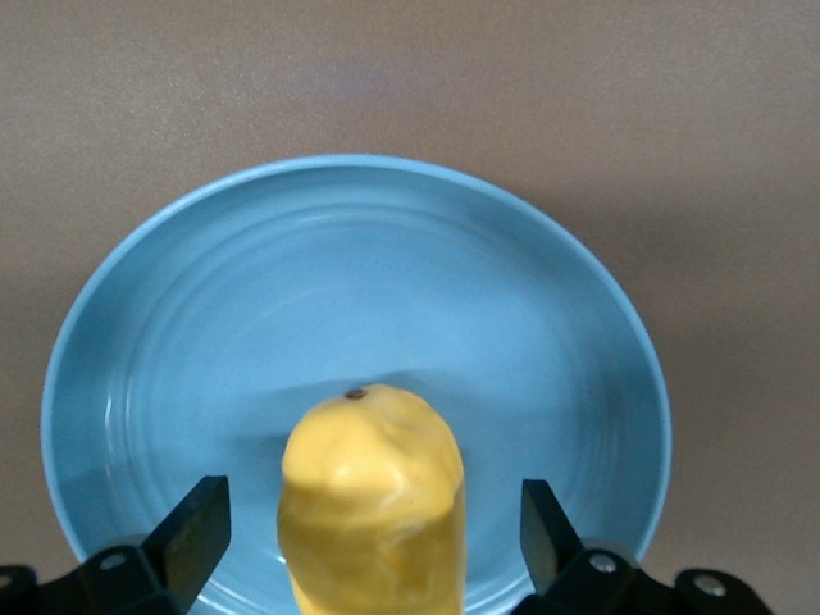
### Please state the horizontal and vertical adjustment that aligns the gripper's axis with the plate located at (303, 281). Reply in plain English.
That's 2.5 cm to the left and 6.9 cm up.

